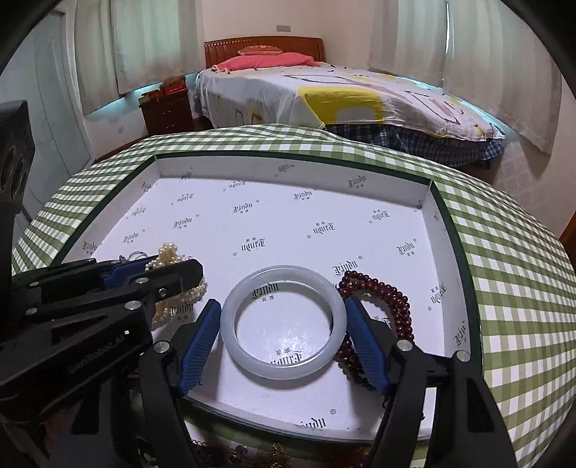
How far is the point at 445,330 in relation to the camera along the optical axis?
0.365 feet

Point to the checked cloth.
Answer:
(504, 252)

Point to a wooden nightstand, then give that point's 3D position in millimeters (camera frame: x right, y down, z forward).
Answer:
[165,111], at (-1034, -1211, 1498)

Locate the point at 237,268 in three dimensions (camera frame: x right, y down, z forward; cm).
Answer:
(-3.2, 1.5, 15.7)

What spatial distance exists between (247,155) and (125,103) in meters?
2.402

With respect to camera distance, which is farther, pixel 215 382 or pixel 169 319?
pixel 169 319

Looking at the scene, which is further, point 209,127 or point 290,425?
point 209,127

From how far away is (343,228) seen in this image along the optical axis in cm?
18.0

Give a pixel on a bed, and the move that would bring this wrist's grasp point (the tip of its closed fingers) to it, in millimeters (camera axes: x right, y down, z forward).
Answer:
(342, 97), offset (125, -349, 242)

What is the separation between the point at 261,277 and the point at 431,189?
0.178 m

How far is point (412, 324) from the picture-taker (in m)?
0.121

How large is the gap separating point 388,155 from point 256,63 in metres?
1.847

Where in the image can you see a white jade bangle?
(283,320)

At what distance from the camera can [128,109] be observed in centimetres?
151.7

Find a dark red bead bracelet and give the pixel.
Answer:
(388,299)

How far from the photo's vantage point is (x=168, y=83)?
54.46 inches

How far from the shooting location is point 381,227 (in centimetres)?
17.9

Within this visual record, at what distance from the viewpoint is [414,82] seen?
108.4 cm

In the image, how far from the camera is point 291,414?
0.092 meters

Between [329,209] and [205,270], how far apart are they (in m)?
0.119

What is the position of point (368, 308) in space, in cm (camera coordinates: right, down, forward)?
(5.6, 4.0, 13.1)

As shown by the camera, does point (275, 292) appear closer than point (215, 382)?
No
